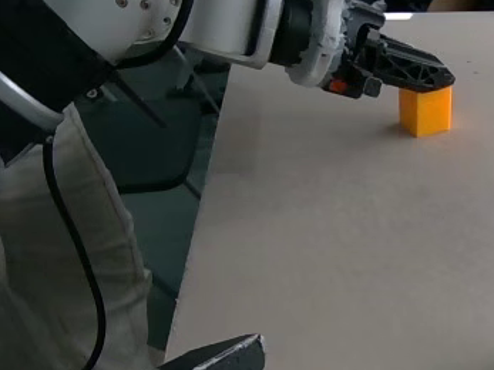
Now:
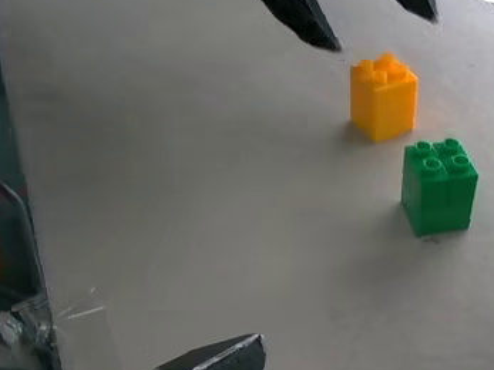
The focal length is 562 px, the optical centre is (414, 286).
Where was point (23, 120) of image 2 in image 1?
[212, 189]
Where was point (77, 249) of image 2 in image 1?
[207, 326]
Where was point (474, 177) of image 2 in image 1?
out of view
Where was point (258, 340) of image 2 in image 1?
on the gripper
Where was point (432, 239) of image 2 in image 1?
out of view
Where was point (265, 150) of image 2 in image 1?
[411, 260]
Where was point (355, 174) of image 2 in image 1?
out of view
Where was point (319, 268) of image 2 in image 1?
out of view
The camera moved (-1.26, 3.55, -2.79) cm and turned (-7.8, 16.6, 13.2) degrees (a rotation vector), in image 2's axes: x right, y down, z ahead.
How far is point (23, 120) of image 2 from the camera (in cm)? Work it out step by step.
Match in image 1: (212, 189)
Lens distortion: too large to triangulate
Estimated depth ≈ 34.3 cm
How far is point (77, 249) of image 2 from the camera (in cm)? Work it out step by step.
Match in image 1: (207, 326)
Lens distortion: small
Corrected for the turn = (207, 326) rotated by (7.8, -16.6, -13.2) degrees = (6, 324)
Shift in y = 324 - 249 = 75 px
Pixels from centre = 324 - 286 = 38 px
Depth = (focal length × move down - pixels from centre × move ahead) / shift = (562 × 3.55 - 38 × (-2.79)) / 75 = (1995.1 - (-106.02)) / 75 = 2101.12 / 75 = 28.0 cm
